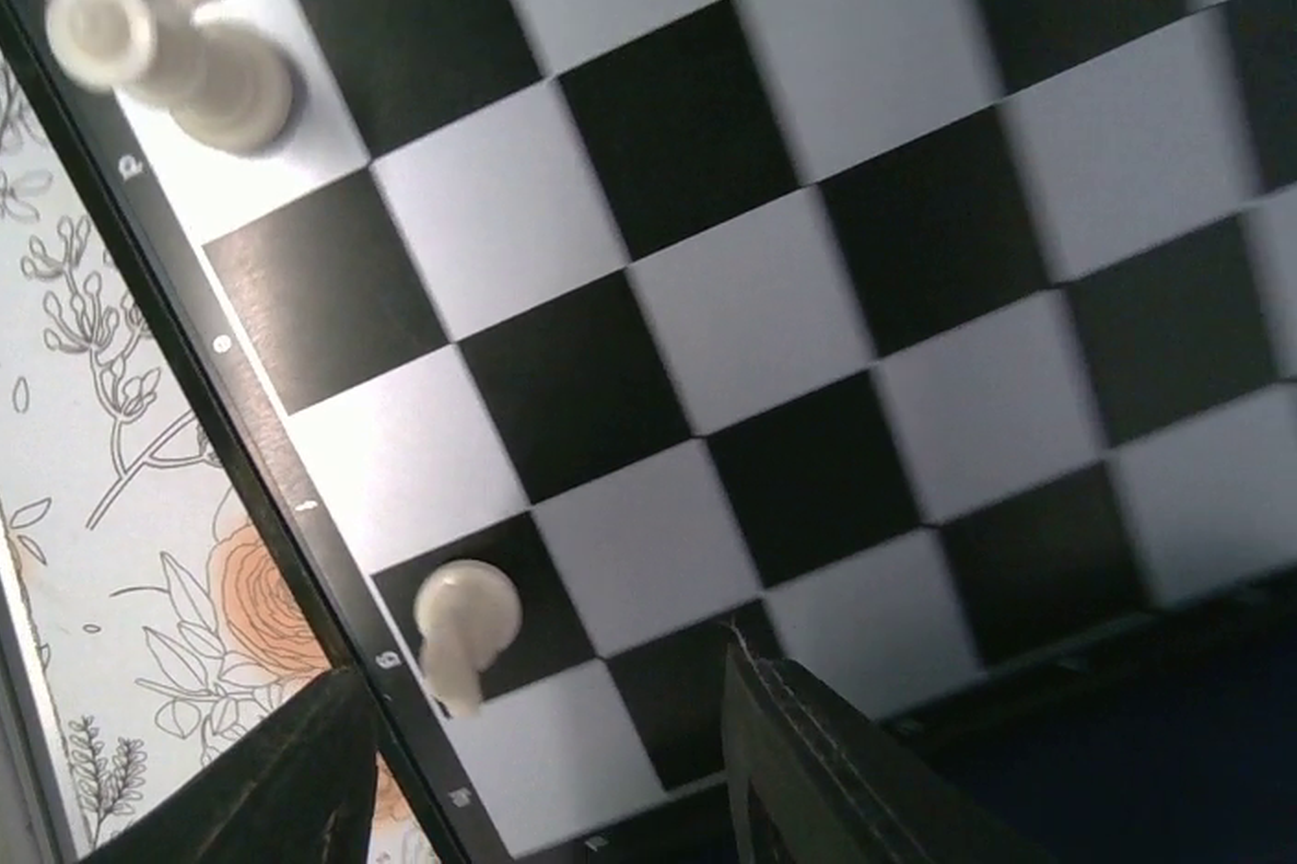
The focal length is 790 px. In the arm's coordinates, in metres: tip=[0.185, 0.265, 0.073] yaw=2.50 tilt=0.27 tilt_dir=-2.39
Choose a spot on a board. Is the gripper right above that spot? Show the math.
Board: at (748, 303)
Where the gripper would land: (555, 574)
Gap right in the image ≈ 0.033 m
Gap up in the image ≈ 0.047 m
Image right, in the arm's axes = (cos(yaw), sin(yaw)) = (cos(2.50), sin(2.50)) = (-0.801, 0.598)
Image up, in the arm's axes = (-sin(yaw), cos(yaw)) = (-0.598, -0.801)
Move = gap right × image right + gap up × image up = 0.033 × (-0.801, 0.598) + 0.047 × (-0.598, -0.801) = (-0.055, -0.018) m
Target = tip + move = (0.185, 0.265) + (-0.055, -0.018) = (0.130, 0.247) m
Distance to move = √((-0.055)² + (-0.018)²) = 0.058 m
Lined up (within 0.02 m)? 0.058 ≥ 0.02, so no
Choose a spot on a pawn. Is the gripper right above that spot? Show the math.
Pawn: at (205, 70)
Where the gripper would land: (555, 574)
Gap right in the image ≈ -0.046 m
Gap up in the image ≈ 0.079 m
Image right, in the arm's axes = (cos(yaw), sin(yaw)) = (cos(2.50), sin(2.50)) = (-0.801, 0.598)
Image up, in the arm's axes = (-sin(yaw), cos(yaw)) = (-0.598, -0.801)
Move = gap right × image right + gap up × image up = -0.046 × (-0.801, 0.598) + 0.079 × (-0.598, -0.801) = (-0.010, -0.091) m
Target = tip + move = (0.185, 0.265) + (-0.010, -0.091) = (0.175, 0.174) m
Distance to move = √((-0.010)² + (-0.091)²) = 0.092 m
Lined up (within 0.02 m)? 0.092 ≥ 0.02, so no
